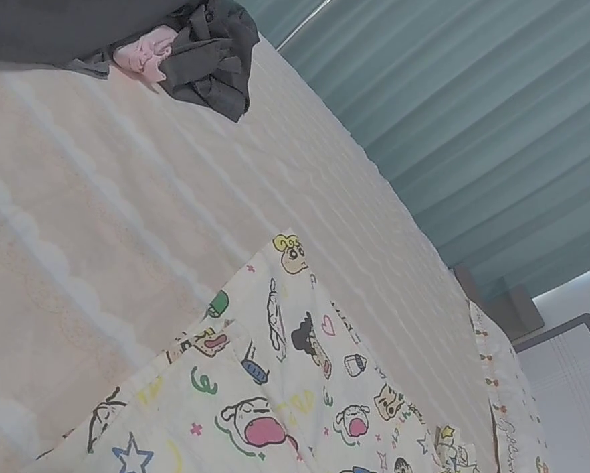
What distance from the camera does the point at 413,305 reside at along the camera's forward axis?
2.194 feet

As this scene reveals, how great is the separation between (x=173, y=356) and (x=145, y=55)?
12.67 inches

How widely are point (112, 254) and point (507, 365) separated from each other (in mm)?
1106

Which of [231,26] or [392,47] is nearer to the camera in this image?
[231,26]

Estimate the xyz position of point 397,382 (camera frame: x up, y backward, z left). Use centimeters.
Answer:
(-18.5, -42.6, -14.0)

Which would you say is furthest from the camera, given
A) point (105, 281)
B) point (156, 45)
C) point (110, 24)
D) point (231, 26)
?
point (231, 26)

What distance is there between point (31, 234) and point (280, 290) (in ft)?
0.678

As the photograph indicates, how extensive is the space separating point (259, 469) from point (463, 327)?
3.143 ft

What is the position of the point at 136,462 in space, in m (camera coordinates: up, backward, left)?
(-0.110, -0.135, 0.076)

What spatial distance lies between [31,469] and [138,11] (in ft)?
1.350

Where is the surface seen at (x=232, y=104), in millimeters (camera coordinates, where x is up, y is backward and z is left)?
(188, -486, 83)

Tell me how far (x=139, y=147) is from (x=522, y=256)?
183.0cm

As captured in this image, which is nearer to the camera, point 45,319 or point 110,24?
point 45,319

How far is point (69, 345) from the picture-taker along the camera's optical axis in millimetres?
148

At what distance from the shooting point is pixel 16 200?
0.562ft

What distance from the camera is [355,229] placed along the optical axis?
24.77 inches

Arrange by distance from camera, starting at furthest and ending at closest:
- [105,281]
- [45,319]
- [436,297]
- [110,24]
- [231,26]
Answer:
[436,297] > [231,26] > [110,24] > [105,281] > [45,319]

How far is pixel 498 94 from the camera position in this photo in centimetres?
134.5

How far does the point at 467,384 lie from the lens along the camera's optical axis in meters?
0.723

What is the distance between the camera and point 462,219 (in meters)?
1.597

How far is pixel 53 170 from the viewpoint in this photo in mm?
207

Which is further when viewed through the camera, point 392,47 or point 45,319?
point 392,47

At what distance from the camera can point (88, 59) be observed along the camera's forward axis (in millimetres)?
298
